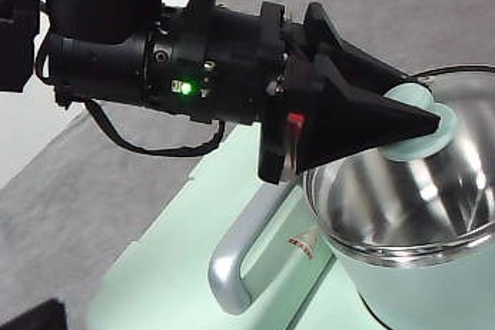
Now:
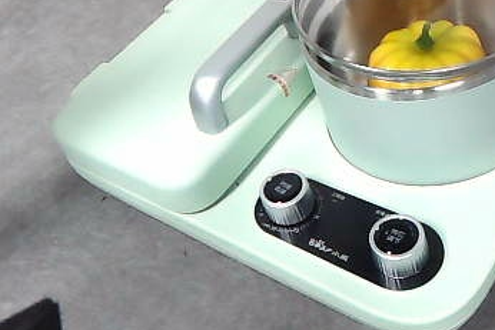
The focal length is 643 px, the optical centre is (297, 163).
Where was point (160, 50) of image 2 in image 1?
[184, 224]
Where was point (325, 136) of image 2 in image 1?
[356, 297]
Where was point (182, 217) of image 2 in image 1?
out of view
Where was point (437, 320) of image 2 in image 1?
out of view
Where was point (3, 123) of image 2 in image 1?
hidden
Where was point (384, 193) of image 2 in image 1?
out of view
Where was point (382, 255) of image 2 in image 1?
out of view
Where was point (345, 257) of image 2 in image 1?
out of view
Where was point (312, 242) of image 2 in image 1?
out of view
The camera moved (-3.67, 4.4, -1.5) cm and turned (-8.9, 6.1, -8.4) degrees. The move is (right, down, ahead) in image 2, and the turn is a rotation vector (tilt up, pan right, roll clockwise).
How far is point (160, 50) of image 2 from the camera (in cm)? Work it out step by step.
Match in image 1: (184, 224)
Lens distortion: small
With the camera's turn undone = (184, 224) rotated by (8.9, -6.1, 8.4) degrees = (111, 102)
Shift in y = 102 - 50 = 52 px
Pixels from centre = 102 - 163 = -61 px
Depth = (focal length · move down - pixels from centre · move ahead) / shift = (643 · 4.4 - (-61) · (-1.5)) / 52 = (2829.2 - 91.5) / 52 = 2737.7 / 52 = 52.6 cm
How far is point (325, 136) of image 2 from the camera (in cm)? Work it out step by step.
Match in image 1: (356, 297)
Lens distortion: small
With the camera's turn undone = (356, 297) rotated by (8.9, -6.1, 8.4) degrees = (274, 197)
Shift in y = 197 - 136 = 61 px
Pixels from centre = 197 - 163 = 34 px
Depth = (focal length · move down - pixels from centre · move ahead) / shift = (643 · 4.4 - 34 · (-1.5)) / 61 = (2829.2 - (-51)) / 61 = 2880.2 / 61 = 47.2 cm
